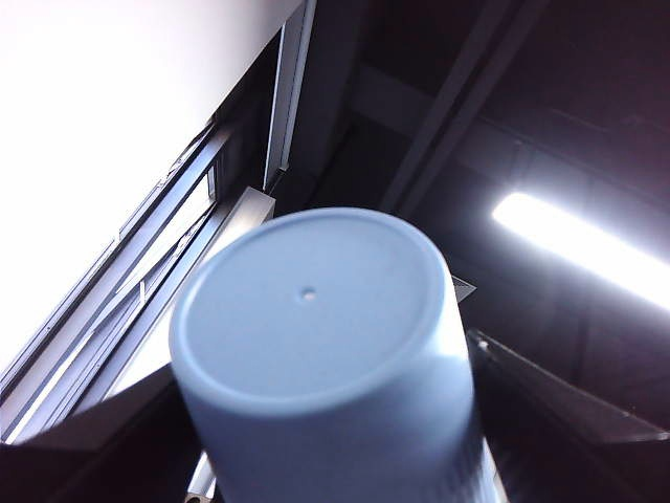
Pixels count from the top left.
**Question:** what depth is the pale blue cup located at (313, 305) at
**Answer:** 9.1 centimeters.

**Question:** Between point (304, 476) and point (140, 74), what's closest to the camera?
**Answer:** Point (304, 476).

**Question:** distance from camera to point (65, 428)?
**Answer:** 8.3 centimeters.

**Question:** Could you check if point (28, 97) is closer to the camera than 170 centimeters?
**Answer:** Yes.

